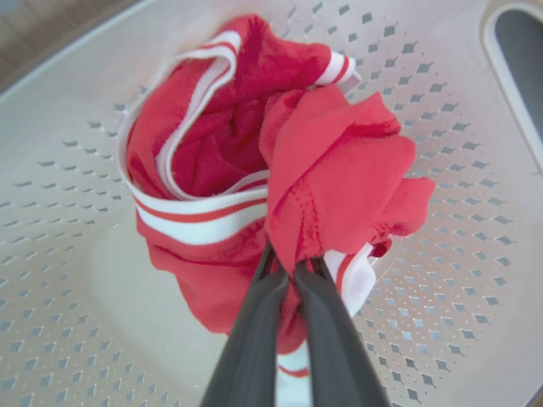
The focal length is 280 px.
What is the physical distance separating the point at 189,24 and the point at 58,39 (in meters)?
0.05

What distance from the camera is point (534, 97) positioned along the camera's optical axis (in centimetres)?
28.6

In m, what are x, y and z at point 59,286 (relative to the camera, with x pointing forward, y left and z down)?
(0.185, 0.144, 0.056)

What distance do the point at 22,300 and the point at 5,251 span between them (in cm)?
3.7

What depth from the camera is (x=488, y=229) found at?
163mm

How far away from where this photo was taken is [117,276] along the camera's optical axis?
0.22 meters

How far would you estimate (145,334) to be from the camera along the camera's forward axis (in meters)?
0.23

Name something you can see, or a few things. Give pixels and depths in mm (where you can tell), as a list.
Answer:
- basket (488, 255): 163 mm
- red clothing (330, 170)

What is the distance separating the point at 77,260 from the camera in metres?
0.20

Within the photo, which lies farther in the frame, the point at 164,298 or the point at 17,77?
the point at 164,298

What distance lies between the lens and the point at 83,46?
0.09 metres

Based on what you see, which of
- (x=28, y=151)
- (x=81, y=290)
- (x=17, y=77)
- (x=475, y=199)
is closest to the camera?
(x=17, y=77)

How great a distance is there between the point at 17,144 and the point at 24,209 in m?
0.04

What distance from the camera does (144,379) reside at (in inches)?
8.31

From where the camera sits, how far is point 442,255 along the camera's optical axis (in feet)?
0.63

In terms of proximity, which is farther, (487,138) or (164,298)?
(164,298)

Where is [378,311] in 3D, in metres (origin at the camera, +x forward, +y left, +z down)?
(0.213, -0.085, 0.087)

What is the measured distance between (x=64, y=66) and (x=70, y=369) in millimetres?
181
